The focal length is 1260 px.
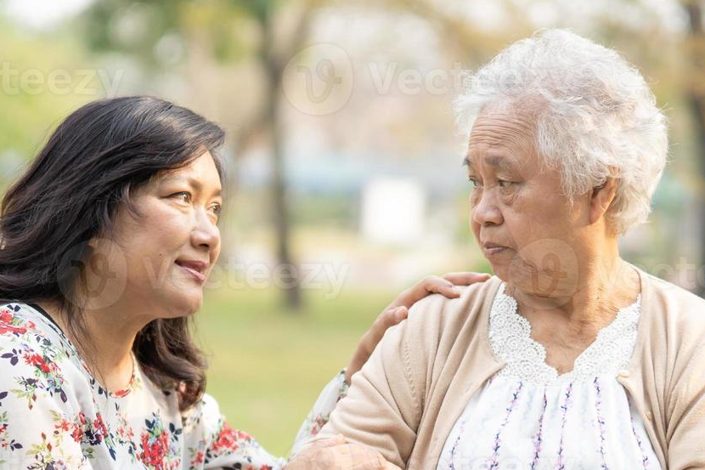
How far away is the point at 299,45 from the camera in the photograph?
65.4ft

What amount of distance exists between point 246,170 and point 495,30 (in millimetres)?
15877

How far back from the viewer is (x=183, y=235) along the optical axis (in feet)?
7.77

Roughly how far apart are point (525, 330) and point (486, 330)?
0.09 metres

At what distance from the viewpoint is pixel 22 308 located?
227 centimetres

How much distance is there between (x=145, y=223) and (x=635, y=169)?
940 millimetres

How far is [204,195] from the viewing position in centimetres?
245

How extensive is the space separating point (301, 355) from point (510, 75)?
1107cm

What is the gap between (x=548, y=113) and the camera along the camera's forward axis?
7.78 ft

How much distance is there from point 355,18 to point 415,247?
26.2 metres

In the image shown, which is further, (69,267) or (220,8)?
(220,8)

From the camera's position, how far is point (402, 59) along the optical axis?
25312 millimetres

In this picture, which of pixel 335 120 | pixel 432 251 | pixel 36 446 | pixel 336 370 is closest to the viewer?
pixel 36 446

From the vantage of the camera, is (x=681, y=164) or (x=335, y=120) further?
(x=335, y=120)

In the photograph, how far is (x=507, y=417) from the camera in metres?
2.41

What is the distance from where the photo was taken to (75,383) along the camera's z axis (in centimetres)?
226

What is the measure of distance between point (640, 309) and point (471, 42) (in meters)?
14.8

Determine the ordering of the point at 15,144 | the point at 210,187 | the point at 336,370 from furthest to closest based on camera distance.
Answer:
the point at 15,144, the point at 336,370, the point at 210,187

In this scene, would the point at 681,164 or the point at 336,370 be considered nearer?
the point at 336,370

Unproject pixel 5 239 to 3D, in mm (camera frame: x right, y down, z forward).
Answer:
(-655, 9, 2393)

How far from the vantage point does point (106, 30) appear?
2015 centimetres

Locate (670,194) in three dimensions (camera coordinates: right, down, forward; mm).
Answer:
(5812, -744, 22965)

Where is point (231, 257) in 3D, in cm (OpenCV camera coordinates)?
(-185, 34, 1925)
